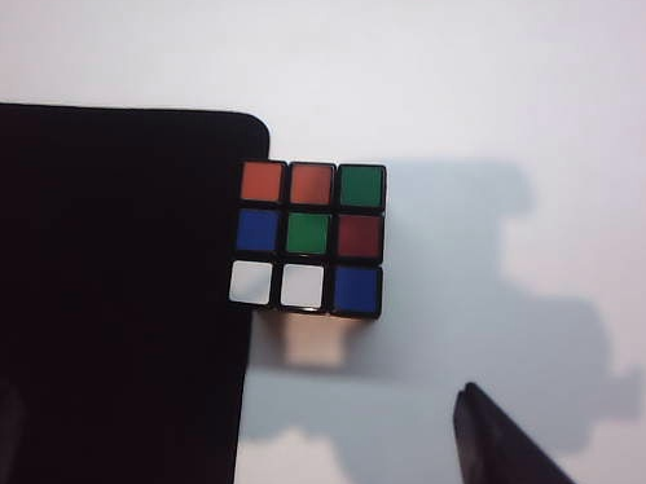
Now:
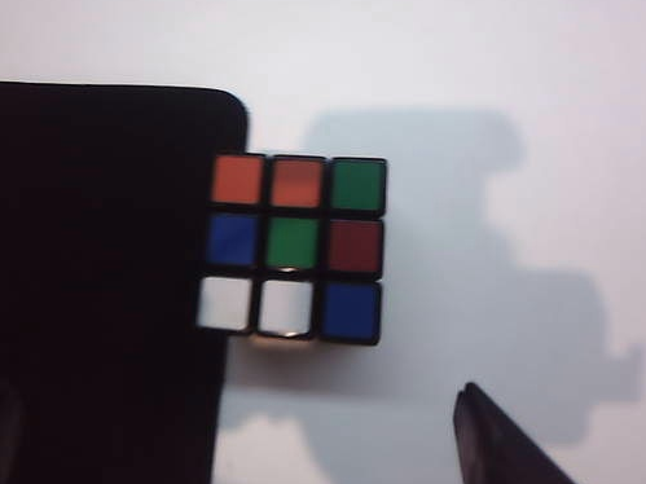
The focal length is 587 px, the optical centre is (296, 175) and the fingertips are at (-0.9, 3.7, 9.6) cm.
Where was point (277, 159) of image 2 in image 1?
[294, 165]
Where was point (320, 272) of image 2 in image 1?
[331, 257]
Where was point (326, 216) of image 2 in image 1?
[336, 212]
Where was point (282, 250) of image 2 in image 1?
[299, 239]
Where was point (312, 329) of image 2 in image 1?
[324, 305]
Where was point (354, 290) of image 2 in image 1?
[359, 272]
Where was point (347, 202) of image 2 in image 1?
[353, 200]
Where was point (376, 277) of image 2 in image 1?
[378, 262]
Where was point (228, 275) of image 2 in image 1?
[255, 259]
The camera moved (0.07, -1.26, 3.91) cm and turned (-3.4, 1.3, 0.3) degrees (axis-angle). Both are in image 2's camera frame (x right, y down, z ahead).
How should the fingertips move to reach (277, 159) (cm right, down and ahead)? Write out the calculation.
In image 1: (294, 165)
Lens distortion: small
With the camera's turn undone = (294, 165) rotated by (3.4, -1.3, -0.3) degrees = (281, 130)
Disparity in y = 130 - 159 = -29 px
Pixels from centre = 130 - 175 = -45 px
Depth = (focal length * move down - pixels from centre * move ahead) / disparity = (587 * (-1.26) - (-45) * 3.91) / (-29) = (-739.62 - (-175.95)) / (-29) = -563.67 / (-29) = 19.4 cm
Right of the camera = (x - centre x) * depth / focal length = (277 - 296) * 19.4 / 587 = -0.6 cm
Down from the camera = (y - centre y) * depth / focal length = (159 - 175) * 19.4 / 587 = -0.5 cm
From the fingertips = (right, down, depth) - fingertips = (-0.6, -0.5, 19.4) - (-0.9, 3.7, 9.6) = (0.3, -4.2, 9.8) cm
Would closing now pinch that exact spot? no
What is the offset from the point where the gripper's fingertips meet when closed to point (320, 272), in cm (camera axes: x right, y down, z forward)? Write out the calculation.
In image 1: (331, 257)
Lens distortion: small
With the camera's turn undone = (331, 257) rotated by (3.4, -1.3, -0.3) degrees = (318, 222)
Disparity in y = 222 - 272 = -50 px
Pixels from centre = 222 - 175 = 47 px
Depth = (focal length * move down - pixels from centre * move ahead) / disparity = (587 * (-1.26) - 47 * 3.91) / (-50) = (-739.62 - 183.77) / (-50) = -923.39 / (-50) = 18.5 cm
Right of the camera = (x - centre x) * depth / focal length = (320 - 296) * 18.5 / 587 = 0.8 cm
Down from the camera = (y - centre y) * depth / focal length = (272 - 175) * 18.5 / 587 = 3.1 cm
From the fingertips = (right, down, depth) - fingertips = (0.8, 3.1, 18.5) - (-0.9, 3.7, 9.6) = (1.7, -0.6, 8.9) cm
Would closing now pinch that exact spot? no
